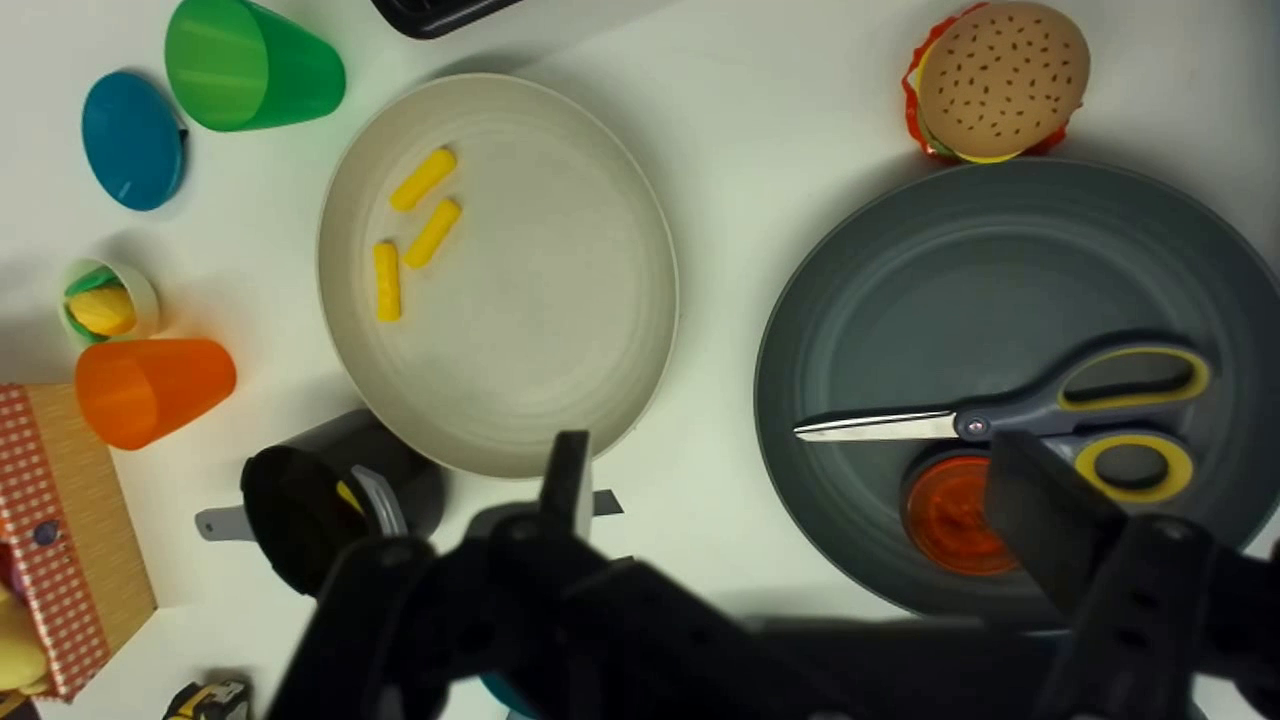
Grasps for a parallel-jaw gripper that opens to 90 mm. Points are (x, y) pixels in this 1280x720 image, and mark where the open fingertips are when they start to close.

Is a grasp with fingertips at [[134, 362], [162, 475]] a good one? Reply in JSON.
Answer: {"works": false, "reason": "finger_hits_object"}

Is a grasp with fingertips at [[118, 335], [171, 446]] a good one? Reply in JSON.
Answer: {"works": true}

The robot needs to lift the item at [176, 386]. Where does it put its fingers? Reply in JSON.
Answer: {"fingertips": [[128, 329], [175, 444]]}

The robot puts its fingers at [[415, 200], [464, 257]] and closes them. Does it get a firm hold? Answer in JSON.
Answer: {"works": false, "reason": "blocked"}

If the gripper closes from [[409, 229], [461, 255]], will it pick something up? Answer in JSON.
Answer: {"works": true}

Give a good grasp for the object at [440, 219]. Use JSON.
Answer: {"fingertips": [[421, 217], [458, 251]]}

